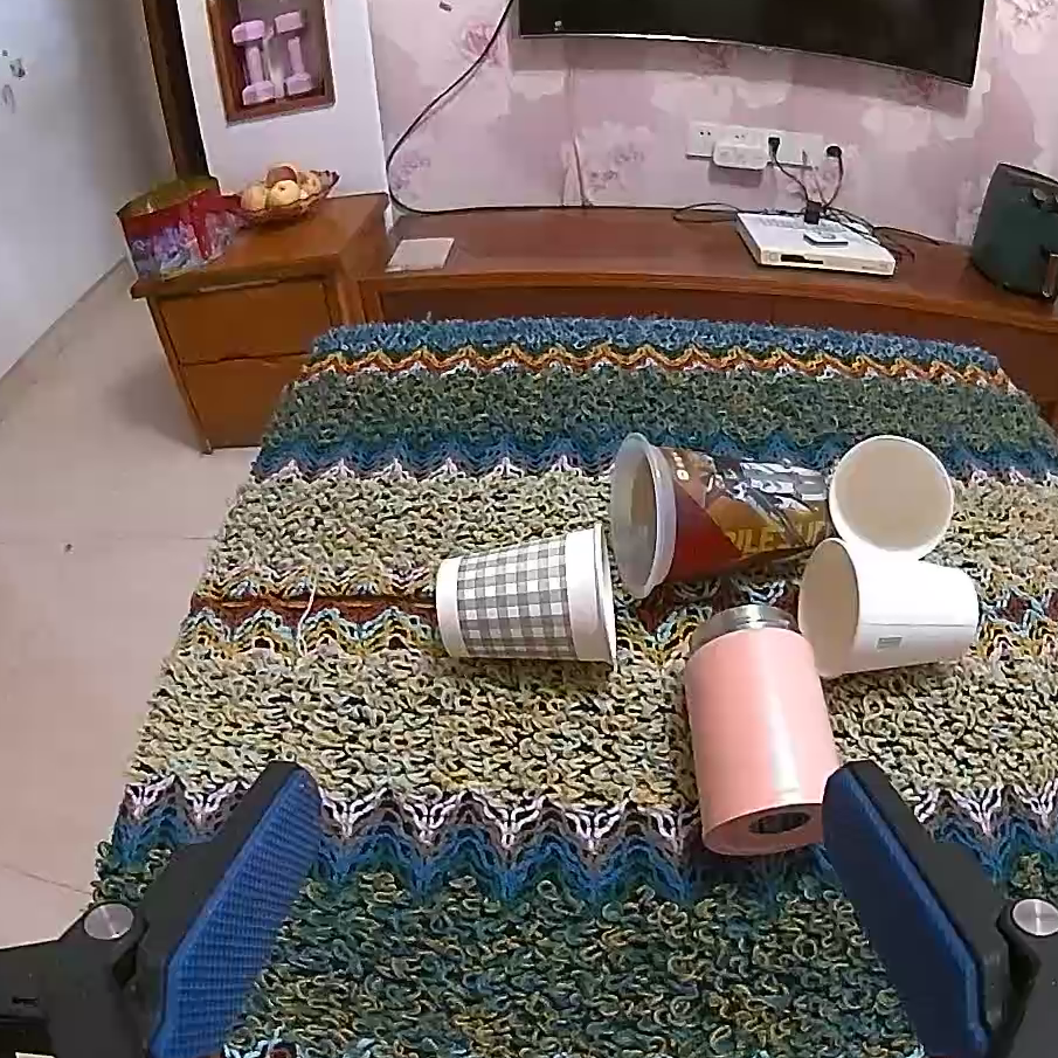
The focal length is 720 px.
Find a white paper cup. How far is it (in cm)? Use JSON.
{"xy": [538, 600], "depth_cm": 34.2}
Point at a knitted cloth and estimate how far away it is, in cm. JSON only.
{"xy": [538, 1049], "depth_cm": 25.3}
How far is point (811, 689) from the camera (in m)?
0.305
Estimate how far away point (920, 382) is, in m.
0.567
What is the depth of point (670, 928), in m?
0.288
